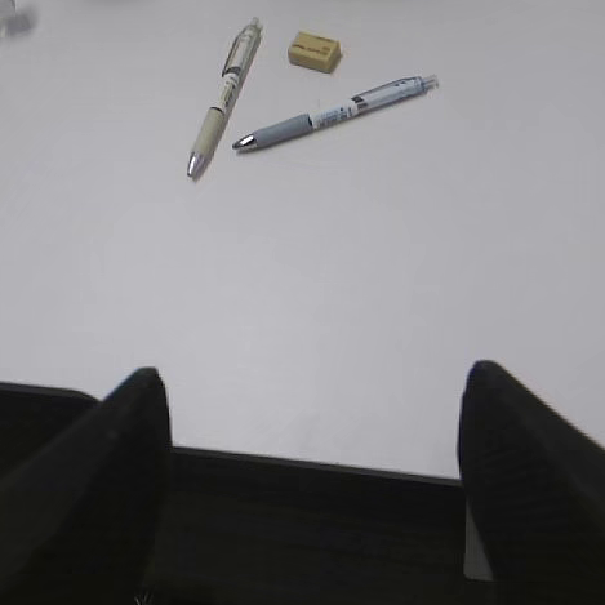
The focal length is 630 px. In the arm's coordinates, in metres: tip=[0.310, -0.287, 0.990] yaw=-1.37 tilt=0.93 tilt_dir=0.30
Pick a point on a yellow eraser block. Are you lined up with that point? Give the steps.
Yellow eraser block: at (310, 50)
Spot straight below the gripper: (387, 595)
Offset right in the image ≈ -0.022 m
Offset up in the image ≈ 0.314 m
Image right, in the arm's axes = (cos(yaw), sin(yaw)) = (cos(-1.37), sin(-1.37)) = (0.199, -0.980)
Image up, in the arm's axes = (-sin(yaw), cos(yaw)) = (0.980, 0.199)
Move = offset right × image right + offset up × image up = -0.022 × (0.199, -0.980) + 0.314 × (0.980, 0.199) = (0.303, 0.084) m
Target = tip + move = (0.310, -0.287) + (0.303, 0.084) = (0.613, -0.203) m
Length of the move = √(0.303² + 0.084²) = 0.314 m
Lined up (within 0.02 m)? 0.314 ≥ 0.02, so no
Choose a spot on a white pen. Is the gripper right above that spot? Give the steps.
White pen: at (401, 89)
Spot straight below the gripper: (387, 595)
Offset right in the image ≈ 0.039 m
Offset up in the image ≈ 0.276 m
Image right, in the arm's axes = (cos(yaw), sin(yaw)) = (cos(-1.37), sin(-1.37)) = (0.199, -0.980)
Image up, in the arm's axes = (-sin(yaw), cos(yaw)) = (0.980, 0.199)
Move = offset right × image right + offset up × image up = 0.039 × (0.199, -0.980) + 0.276 × (0.980, 0.199) = (0.278, 0.017) m
Target = tip + move = (0.310, -0.287) + (0.278, 0.017) = (0.588, -0.270) m
Length of the move = √(0.278² + 0.017²) = 0.279 m
Lined up (within 0.02 m)? 0.279 ≥ 0.02, so no
